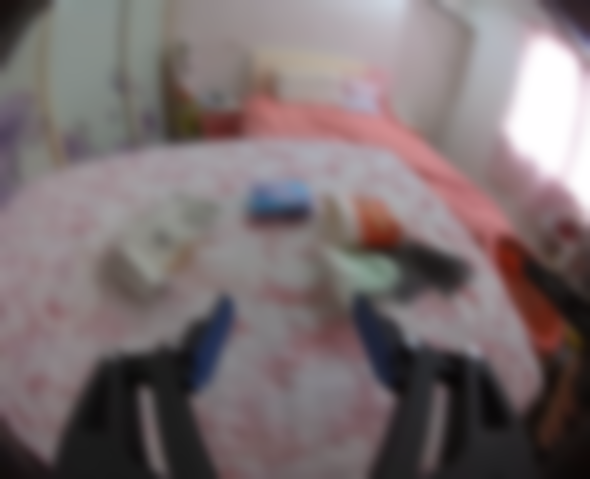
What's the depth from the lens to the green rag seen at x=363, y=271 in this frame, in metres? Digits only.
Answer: 0.181
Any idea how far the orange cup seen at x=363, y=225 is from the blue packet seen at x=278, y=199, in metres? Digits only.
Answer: 0.101
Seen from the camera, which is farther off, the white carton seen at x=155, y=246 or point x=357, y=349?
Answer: white carton seen at x=155, y=246
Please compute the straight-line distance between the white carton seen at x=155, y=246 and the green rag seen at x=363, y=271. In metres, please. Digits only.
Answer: 0.190
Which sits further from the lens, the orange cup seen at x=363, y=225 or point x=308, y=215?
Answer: point x=308, y=215
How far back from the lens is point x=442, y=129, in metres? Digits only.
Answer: 2.473
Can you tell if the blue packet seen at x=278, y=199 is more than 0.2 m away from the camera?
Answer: yes
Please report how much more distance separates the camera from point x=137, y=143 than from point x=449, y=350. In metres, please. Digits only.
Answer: 1.162
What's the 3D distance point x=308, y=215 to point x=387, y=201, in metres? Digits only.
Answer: 0.134
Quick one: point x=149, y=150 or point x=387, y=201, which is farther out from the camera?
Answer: point x=149, y=150
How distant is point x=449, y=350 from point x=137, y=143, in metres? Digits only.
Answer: 1.966
